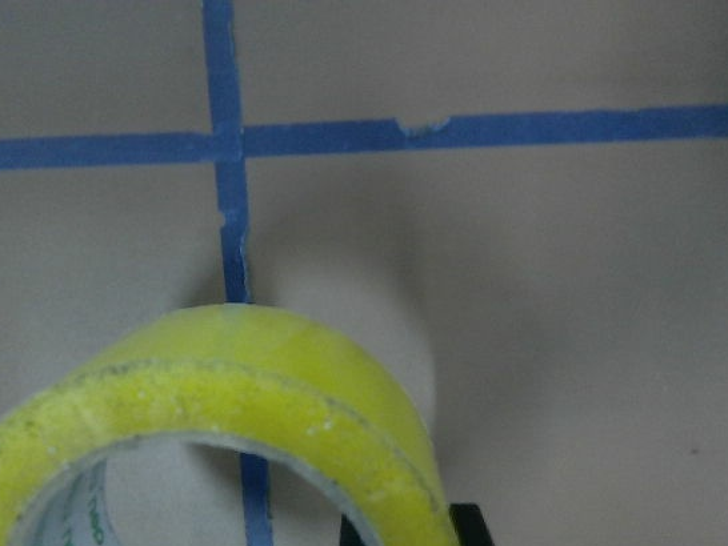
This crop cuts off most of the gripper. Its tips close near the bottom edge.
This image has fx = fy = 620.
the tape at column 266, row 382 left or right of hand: left
